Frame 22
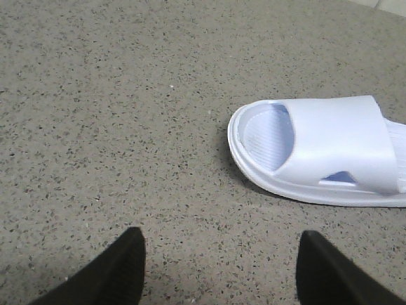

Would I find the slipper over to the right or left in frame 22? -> right
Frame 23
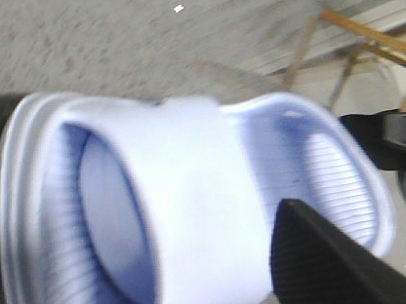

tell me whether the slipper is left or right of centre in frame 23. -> left
